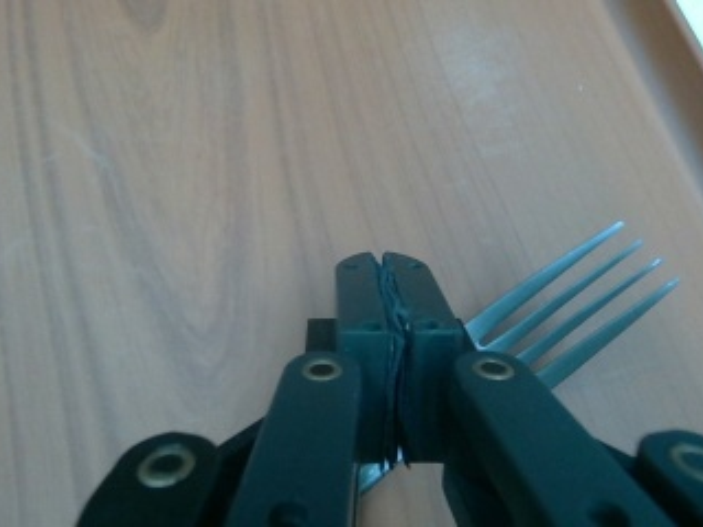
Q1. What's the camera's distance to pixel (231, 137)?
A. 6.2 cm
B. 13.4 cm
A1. B.

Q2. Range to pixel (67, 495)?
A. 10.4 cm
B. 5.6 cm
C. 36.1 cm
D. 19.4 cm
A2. A.

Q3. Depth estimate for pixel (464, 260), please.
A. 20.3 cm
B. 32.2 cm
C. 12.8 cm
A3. C.

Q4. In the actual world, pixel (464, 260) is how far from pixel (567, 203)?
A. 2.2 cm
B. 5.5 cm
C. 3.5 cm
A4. C.

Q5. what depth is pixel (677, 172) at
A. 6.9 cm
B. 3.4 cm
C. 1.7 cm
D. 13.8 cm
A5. D.

